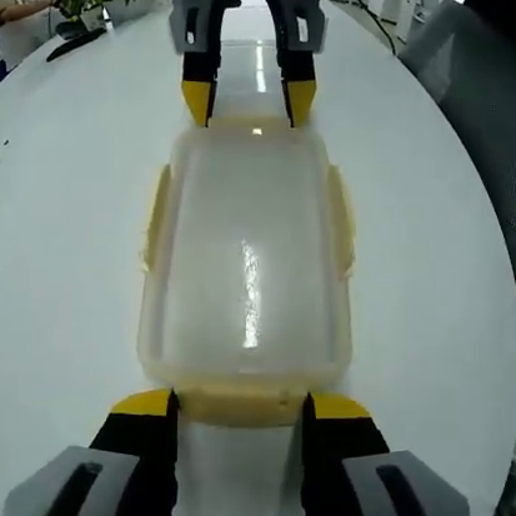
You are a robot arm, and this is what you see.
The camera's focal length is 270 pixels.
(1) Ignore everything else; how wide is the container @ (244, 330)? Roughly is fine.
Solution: around 5 inches
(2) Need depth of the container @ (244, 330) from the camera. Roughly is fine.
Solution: around 5 inches
